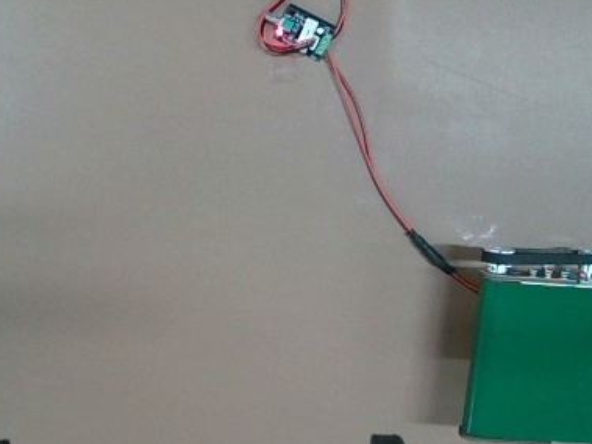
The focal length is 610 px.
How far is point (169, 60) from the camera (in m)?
0.570
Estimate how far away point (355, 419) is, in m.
0.626
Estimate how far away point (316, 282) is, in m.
0.604
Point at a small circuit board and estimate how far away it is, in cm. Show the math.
Location: (299, 27)
Endpoints: (272, 16), (328, 45)
Size in the image = √((328 - 272)² + (45 - 16)²) = 63 px
True size ≈ 5.8 cm
Depth = focal length × true size / size in the image = 610 × 5.8 / 63 = 56.2 cm
